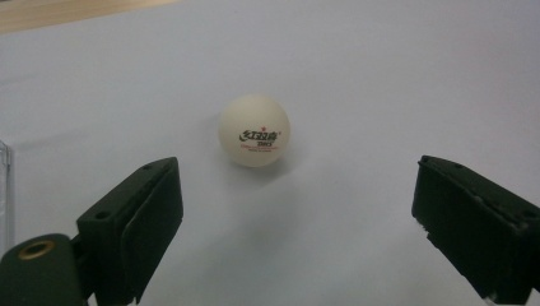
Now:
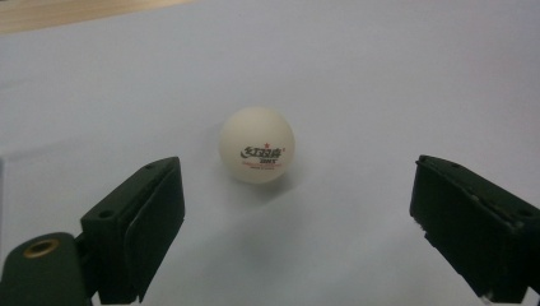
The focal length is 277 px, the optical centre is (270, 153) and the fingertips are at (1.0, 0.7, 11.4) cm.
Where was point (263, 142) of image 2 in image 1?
[260, 126]
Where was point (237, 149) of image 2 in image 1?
[236, 133]
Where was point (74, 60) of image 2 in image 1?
[74, 57]
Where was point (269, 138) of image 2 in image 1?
[266, 122]
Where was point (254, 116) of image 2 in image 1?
[251, 102]
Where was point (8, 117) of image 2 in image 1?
[13, 111]
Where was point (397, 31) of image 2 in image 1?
[393, 28]
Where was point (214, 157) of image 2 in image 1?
[214, 144]
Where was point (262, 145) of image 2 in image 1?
[260, 129]
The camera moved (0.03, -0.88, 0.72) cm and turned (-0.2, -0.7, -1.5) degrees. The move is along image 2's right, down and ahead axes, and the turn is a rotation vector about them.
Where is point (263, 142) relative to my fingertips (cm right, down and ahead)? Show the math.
In image 1: (260, 126)
Lens distortion: small
With the camera's turn undone = (260, 126) rotated by (0.2, 0.7, 1.5) degrees = (264, 125)
Parallax in y = 125 - 142 = -17 px
Pixels from centre = 125 - 153 = -28 px
Depth = (focal length * move down - pixels from centre * move ahead) / parallax = (277 * (-0.88) - (-28) * 0.72) / (-17) = (-243.76 - (-20.16)) / (-17) = -223.6 / (-17) = 13.2 cm
Right of the camera = (x - centre x) * depth / focal length = (263 - 270) * 13.2 / 277 = -0.3 cm
Down from the camera = (y - centre y) * depth / focal length = (142 - 153) * 13.2 / 277 = -0.5 cm
Offset = (right, down, depth) - fingertips = (-0.3, -0.5, 13.2) - (1.0, 0.7, 11.4) = (-1.3, -1.2, 1.8) cm
Between the fingers? no
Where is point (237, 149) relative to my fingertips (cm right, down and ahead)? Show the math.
In image 1: (236, 133)
Lens distortion: small
With the camera's turn undone = (236, 133) rotated by (0.2, 0.7, 1.5) degrees = (240, 131)
Parallax in y = 131 - 149 = -18 px
Pixels from centre = 131 - 153 = -22 px
Depth = (focal length * move down - pixels from centre * move ahead) / parallax = (277 * (-0.88) - (-22) * 0.72) / (-18) = (-243.76 - (-15.84)) / (-18) = -227.92 / (-18) = 12.7 cm
Right of the camera = (x - centre x) * depth / focal length = (237 - 270) * 12.7 / 277 = -1.5 cm
Down from the camera = (y - centre y) * depth / focal length = (149 - 153) * 12.7 / 277 = -0.2 cm
Offset = (right, down, depth) - fingertips = (-1.5, -0.2, 12.7) - (1.0, 0.7, 11.4) = (-2.5, -0.9, 1.3) cm
Between the fingers? no
